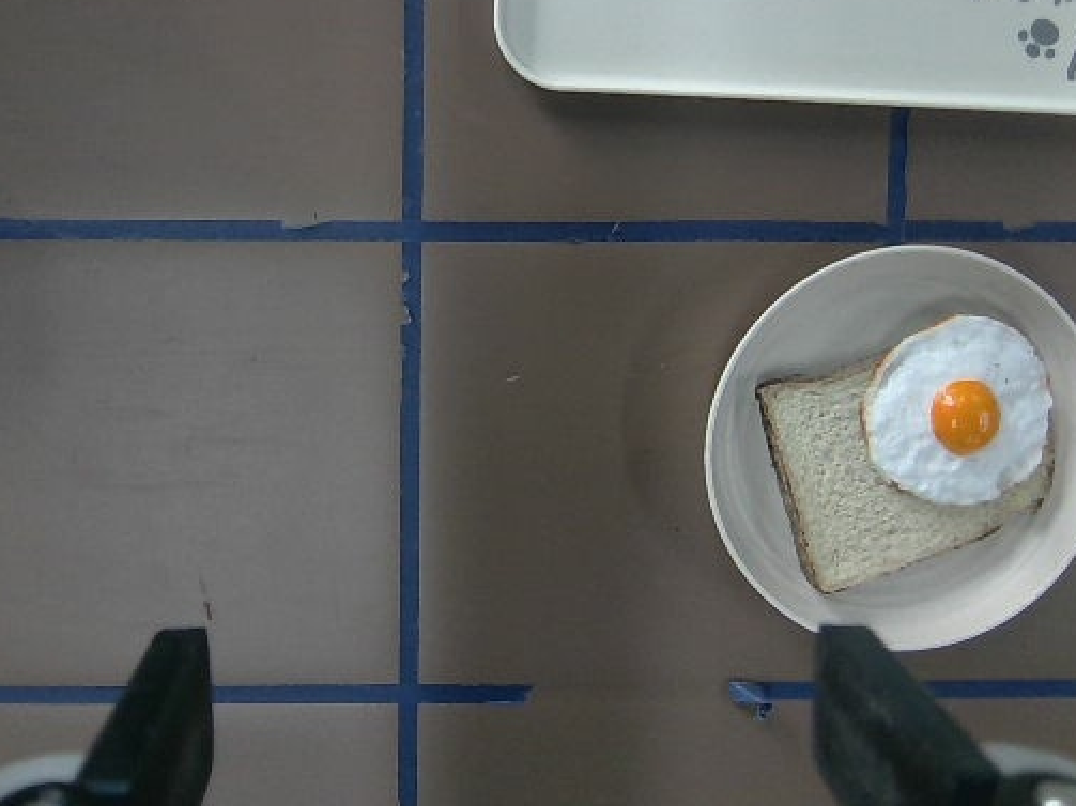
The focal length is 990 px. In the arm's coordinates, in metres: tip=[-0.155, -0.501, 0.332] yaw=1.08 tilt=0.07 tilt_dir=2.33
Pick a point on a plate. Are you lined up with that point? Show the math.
Plate: at (841, 315)
Going straight down, the gripper lands at: (443, 382)
Offset right in the image ~ 0.197 m
Offset up in the image ~ 0.029 m
Image right, in the arm's axes = (cos(yaw), sin(yaw)) = (cos(1.08), sin(1.08)) = (0.471, 0.882)
Image up, in the arm's axes = (-sin(yaw), cos(yaw)) = (-0.882, 0.471)
Move = offset right * image right + offset up * image up = 0.197 * (0.471, 0.882) + 0.029 * (-0.882, 0.471) = (0.067, 0.187) m
New position = tip + move = (-0.155, -0.501) + (0.067, 0.187) = (-0.088, -0.314) m
Distance to move = sqrt(0.067**2 + 0.187**2) = 0.199 m
Lined up (within 0.02 m)? 0.199 >= 0.02, so no
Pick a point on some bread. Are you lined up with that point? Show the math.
Bread: at (861, 529)
Going straight down, the gripper lands at: (443, 382)
Offset right in the image ~ 0.203 m
Offset up in the image ~ -0.076 m
Image right, in the arm's axes = (cos(yaw), sin(yaw)) = (cos(1.08), sin(1.08)) = (0.471, 0.882)
Image up, in the arm's axes = (-sin(yaw), cos(yaw)) = (-0.882, 0.471)
Move = offset right * image right + offset up * image up = 0.203 * (0.471, 0.882) + (-0.076) * (-0.882, 0.471) = (0.163, 0.143) m
New position = tip + move = (-0.155, -0.501) + (0.163, 0.143) = (0.008, -0.358) m
Distance to move = sqrt(0.163**2 + 0.143**2) = 0.217 m
Lined up (within 0.02 m)? 0.217 >= 0.02, so no
